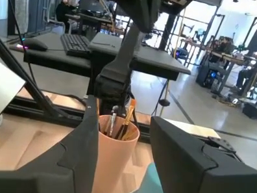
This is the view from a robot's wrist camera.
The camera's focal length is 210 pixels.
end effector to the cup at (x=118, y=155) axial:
7 inches
